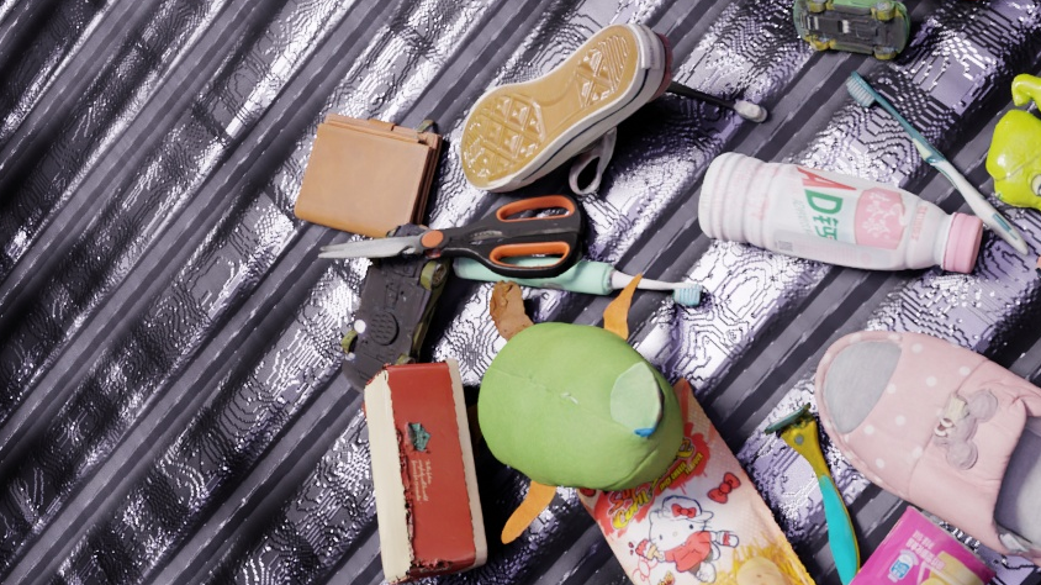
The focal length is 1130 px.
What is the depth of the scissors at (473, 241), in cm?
95.4
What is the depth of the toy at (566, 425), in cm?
86.0
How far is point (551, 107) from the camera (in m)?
0.880
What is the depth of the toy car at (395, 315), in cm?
98.5
